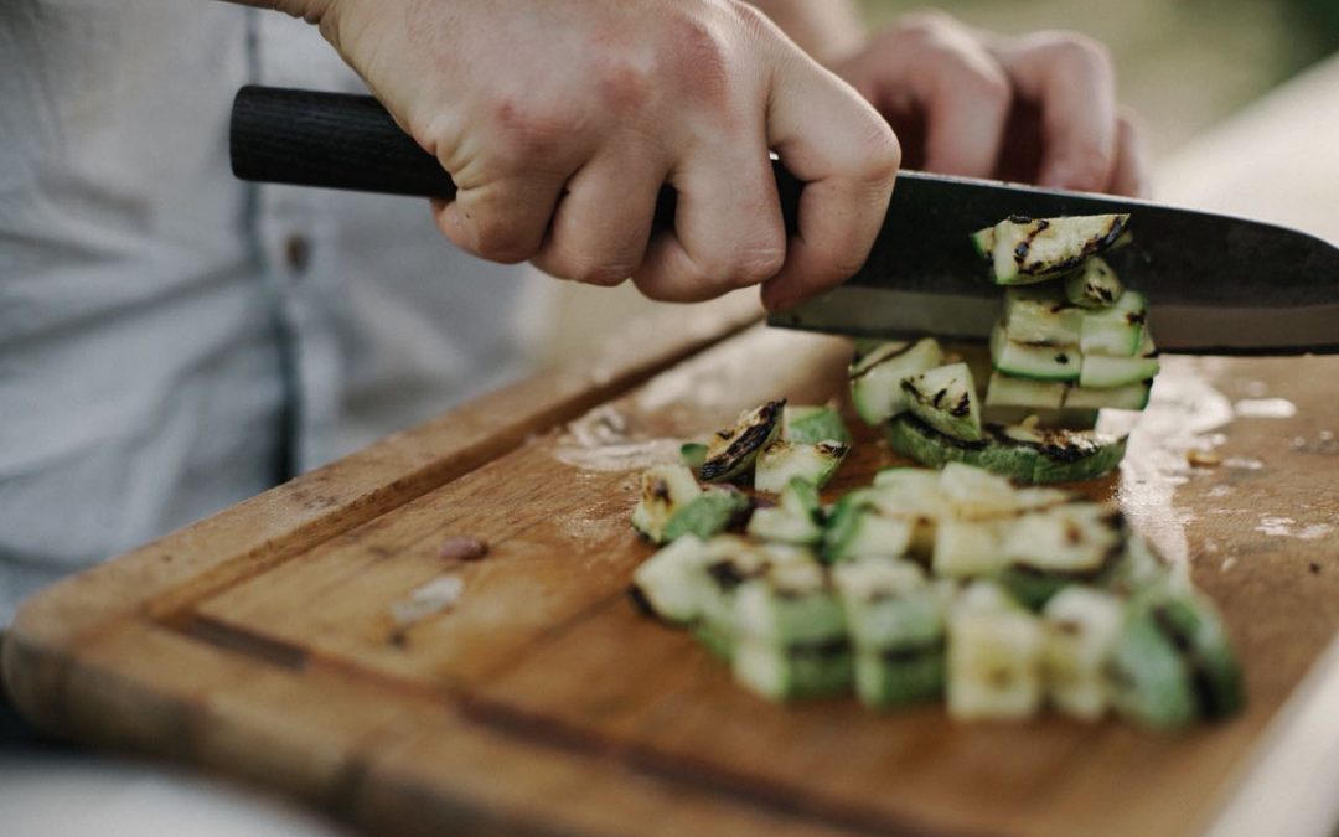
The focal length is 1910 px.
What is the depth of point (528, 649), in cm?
36.8
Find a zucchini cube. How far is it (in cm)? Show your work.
Pixel: (993, 662)
Opposite edges: (991, 585), (998, 718)
Apparent span = sqrt((998 - 991)**2 + (718 - 585)**2) = 133 px
Physical span ~ 2.4 cm
Depth = focal length * physical span / apparent span = 1910 * 2.4 / 133 = 34.5 cm
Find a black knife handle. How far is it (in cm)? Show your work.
Pixel: (366, 150)
Opposite edges: (229, 130), (796, 215)
Apparent span = sqrt((796 - 229)**2 + (215 - 130)**2) = 573 px
Physical span ~ 12.9 cm
Depth = focal length * physical span / apparent span = 1910 * 12.9 / 573 = 43.0 cm
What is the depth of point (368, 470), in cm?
44.5
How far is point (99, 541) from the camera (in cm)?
49.2
